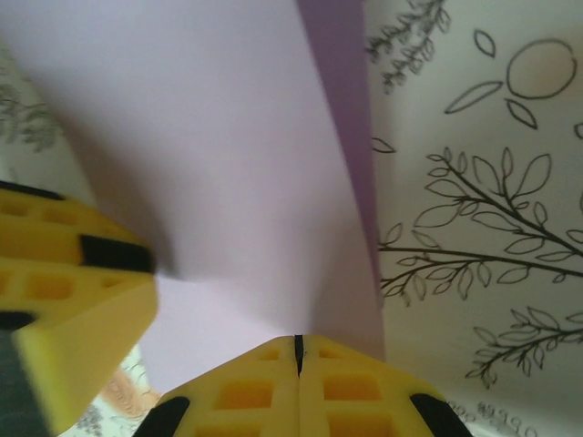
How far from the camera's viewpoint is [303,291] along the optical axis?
94mm

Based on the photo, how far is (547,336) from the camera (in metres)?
0.068

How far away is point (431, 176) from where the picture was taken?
0.068 metres

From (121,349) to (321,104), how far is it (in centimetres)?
8.4

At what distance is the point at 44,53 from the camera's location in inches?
4.38

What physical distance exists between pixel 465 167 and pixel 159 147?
0.259 feet

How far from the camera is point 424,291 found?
0.077 m

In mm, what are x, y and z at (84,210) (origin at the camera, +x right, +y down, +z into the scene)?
(-72, -3, 121)

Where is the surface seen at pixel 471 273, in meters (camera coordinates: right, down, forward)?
(0.036, 0.011, 0.071)

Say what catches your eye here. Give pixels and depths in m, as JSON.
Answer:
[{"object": "paper", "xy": [209, 137], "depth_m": 0.091}]

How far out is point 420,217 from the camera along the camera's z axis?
0.072 m

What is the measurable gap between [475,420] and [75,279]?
0.104 metres

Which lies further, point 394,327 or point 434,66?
point 394,327

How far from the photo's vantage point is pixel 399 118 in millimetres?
68

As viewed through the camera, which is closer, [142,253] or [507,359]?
[507,359]

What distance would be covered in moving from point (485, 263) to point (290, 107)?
5.1 centimetres

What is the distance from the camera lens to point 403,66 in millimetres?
64

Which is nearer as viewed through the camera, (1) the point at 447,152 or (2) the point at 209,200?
(1) the point at 447,152
